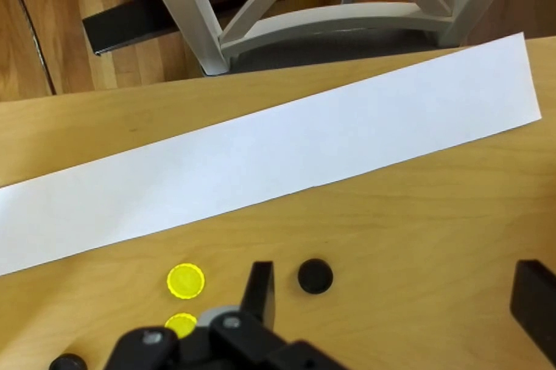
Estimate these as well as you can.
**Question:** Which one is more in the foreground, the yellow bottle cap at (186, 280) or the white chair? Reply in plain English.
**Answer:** The yellow bottle cap is nearer the lens.

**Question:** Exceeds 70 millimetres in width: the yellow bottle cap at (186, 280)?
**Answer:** Nope.

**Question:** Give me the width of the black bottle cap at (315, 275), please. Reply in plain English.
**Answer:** About 31 millimetres, judging by the image.

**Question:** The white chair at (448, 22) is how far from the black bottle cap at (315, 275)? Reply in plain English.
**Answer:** Estimated: 389 millimetres.

